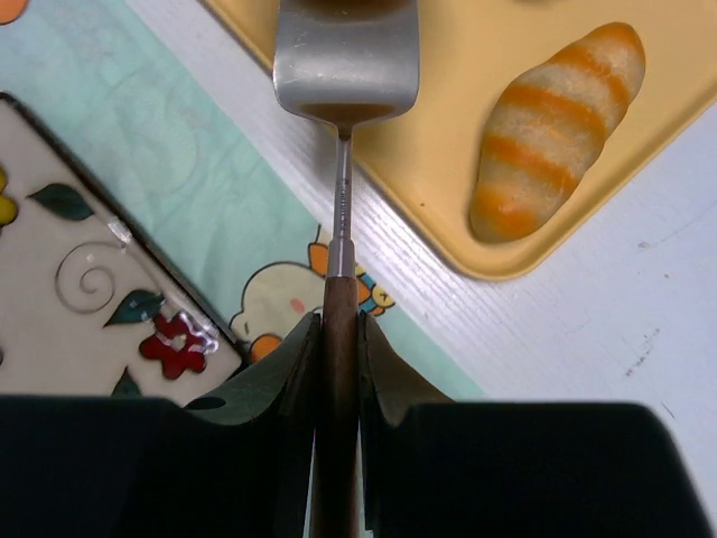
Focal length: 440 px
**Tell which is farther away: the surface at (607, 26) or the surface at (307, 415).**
the surface at (607, 26)

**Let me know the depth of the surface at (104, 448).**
3.1 centimeters

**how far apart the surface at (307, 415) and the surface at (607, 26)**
25.0 centimeters

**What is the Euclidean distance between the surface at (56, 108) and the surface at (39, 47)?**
3.7 centimeters

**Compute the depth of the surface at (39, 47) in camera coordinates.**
25.5 centimeters

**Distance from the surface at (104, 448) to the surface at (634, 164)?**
28.4 centimeters

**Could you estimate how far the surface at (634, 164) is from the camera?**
24.3 centimeters

